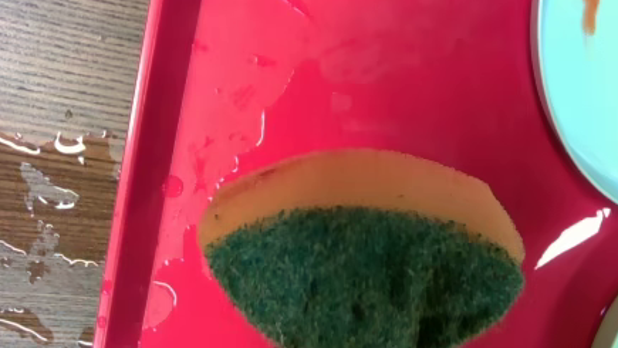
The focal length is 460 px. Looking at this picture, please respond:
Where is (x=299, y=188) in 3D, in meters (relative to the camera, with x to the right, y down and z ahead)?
(-0.002, 0.003, 0.082)

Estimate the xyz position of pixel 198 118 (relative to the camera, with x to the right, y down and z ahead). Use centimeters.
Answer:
(-4.2, -2.1, 18.5)

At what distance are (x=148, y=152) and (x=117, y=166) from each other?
0.017 metres

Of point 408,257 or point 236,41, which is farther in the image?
point 236,41

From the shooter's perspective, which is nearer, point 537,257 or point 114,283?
point 114,283

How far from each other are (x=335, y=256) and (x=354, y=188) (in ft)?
0.042

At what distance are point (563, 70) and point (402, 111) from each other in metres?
0.075

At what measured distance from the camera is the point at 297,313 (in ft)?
0.249

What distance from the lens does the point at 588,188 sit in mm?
208

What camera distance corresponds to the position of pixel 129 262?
180mm

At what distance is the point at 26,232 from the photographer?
0.602 ft

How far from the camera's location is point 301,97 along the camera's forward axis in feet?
0.620

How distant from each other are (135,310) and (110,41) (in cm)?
10.3

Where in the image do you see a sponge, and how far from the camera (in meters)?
(362, 267), 0.074 meters

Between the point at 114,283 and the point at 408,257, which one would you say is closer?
the point at 408,257

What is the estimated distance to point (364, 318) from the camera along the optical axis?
7.3 centimetres

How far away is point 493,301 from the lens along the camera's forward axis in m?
0.082

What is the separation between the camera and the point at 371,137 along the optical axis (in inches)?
7.63
